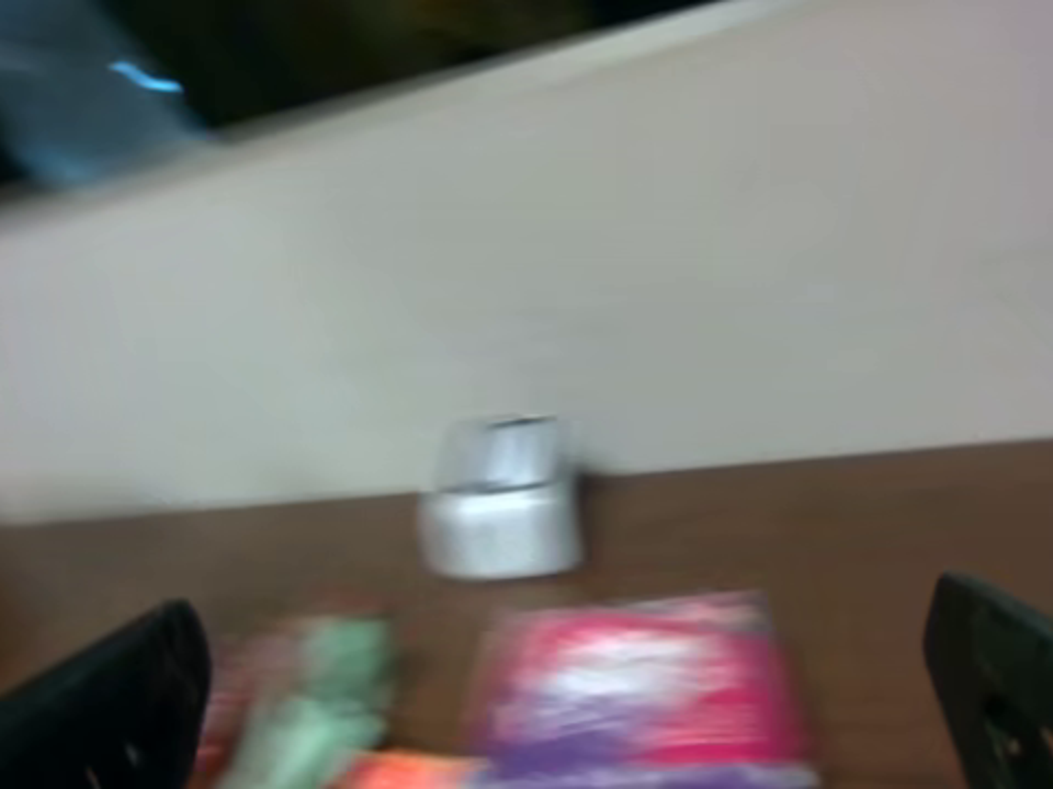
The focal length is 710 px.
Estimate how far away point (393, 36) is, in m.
0.61
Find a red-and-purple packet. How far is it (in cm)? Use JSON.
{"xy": [637, 691], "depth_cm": 30.6}
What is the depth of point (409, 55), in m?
0.61
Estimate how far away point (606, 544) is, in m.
0.55
